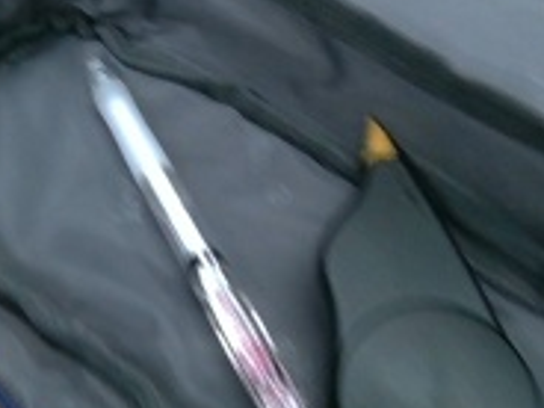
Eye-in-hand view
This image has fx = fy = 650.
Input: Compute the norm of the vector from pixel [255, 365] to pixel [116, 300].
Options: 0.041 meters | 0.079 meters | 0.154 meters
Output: 0.041 meters
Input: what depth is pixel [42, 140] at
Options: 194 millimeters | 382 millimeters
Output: 194 millimeters
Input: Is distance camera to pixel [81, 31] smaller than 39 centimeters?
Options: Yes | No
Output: Yes
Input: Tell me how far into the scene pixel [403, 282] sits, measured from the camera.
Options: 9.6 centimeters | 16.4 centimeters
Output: 16.4 centimeters
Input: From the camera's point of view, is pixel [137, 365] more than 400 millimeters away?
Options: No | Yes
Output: No
